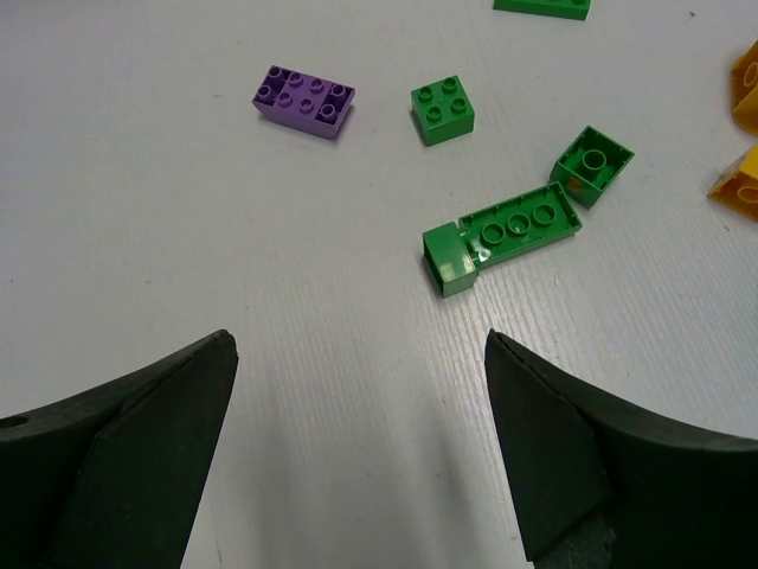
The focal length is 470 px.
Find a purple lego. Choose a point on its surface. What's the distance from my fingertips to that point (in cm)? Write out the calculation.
Where the fingertips would meet: at (359, 343), depth ≈ 14.9 cm
Purple lego: at (301, 101), depth ≈ 30.1 cm
Ahead = object depth − fingertip depth = 30.1 − 14.9 = 15.2 cm
Right of the fingertips ≈ -4.5 cm
Down from the fingertips ≈ -14.0 cm
Straight-line distance = √(ahead² + right² + down²) = √(15.2² + (-4.5)² + (-14.0)²) = 21.1 cm
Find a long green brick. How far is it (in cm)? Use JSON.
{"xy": [522, 224], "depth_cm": 27.6}
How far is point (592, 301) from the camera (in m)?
0.265
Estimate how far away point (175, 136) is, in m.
0.333
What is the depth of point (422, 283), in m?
0.280
